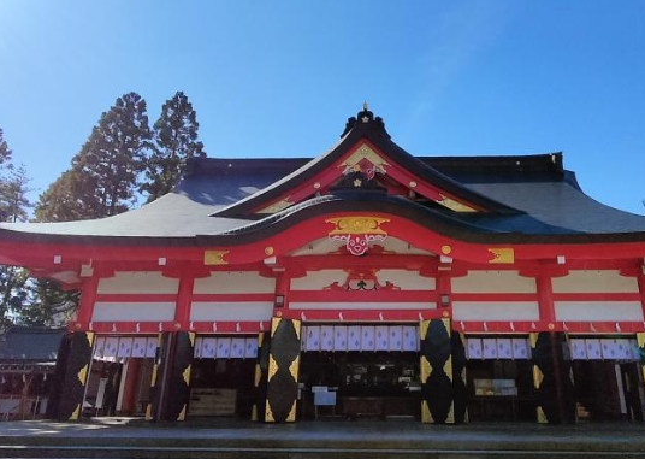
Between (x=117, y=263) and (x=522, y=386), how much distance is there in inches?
445

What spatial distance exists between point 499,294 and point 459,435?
4.44 m

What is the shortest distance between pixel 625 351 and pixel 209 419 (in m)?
11.1

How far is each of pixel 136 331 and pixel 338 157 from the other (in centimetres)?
721

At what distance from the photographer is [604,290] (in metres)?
12.0

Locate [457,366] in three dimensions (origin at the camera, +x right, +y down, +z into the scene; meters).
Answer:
(3.44, 3.44, 11.77)

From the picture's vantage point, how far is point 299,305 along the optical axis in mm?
12752

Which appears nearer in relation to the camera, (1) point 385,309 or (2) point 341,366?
(1) point 385,309

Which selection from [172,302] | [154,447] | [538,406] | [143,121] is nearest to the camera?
[154,447]

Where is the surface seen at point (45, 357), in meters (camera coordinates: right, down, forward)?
(-13.32, 6.20, 24.88)

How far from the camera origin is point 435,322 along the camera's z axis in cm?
1199

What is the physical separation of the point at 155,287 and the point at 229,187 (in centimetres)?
587

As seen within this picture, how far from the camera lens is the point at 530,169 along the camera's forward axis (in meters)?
17.5

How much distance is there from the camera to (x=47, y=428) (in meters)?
11.1

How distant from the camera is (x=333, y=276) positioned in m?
13.0

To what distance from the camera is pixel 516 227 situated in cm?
1248

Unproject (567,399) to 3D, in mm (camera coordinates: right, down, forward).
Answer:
(5986, 4132, 11194)

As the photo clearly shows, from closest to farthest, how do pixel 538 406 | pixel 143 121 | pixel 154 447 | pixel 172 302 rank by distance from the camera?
1. pixel 154 447
2. pixel 538 406
3. pixel 172 302
4. pixel 143 121

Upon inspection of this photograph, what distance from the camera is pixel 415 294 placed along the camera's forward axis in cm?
1243

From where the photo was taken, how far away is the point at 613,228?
38.0 feet

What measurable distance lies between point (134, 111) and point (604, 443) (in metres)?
29.3

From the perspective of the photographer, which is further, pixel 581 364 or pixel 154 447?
pixel 581 364

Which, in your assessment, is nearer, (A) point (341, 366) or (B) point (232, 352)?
(B) point (232, 352)
